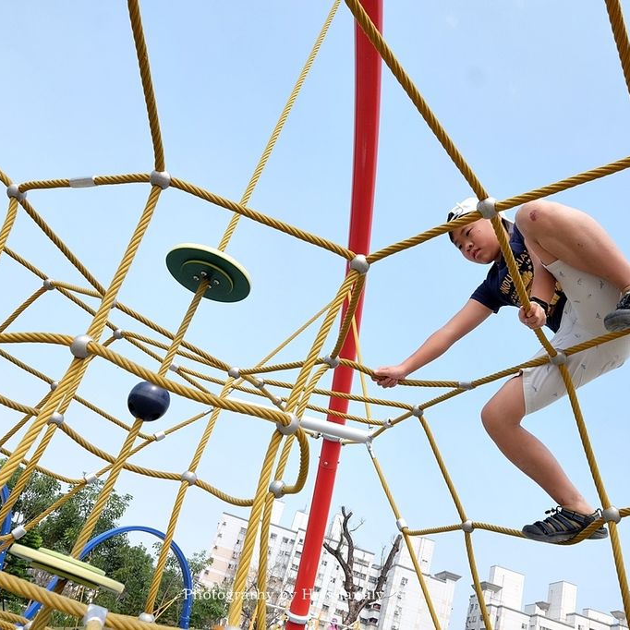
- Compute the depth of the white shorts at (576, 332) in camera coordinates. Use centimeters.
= 201.5
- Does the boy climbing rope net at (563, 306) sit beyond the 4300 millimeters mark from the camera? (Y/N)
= N
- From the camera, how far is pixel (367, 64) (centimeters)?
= 297.7
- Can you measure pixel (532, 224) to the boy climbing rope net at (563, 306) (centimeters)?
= 38.6
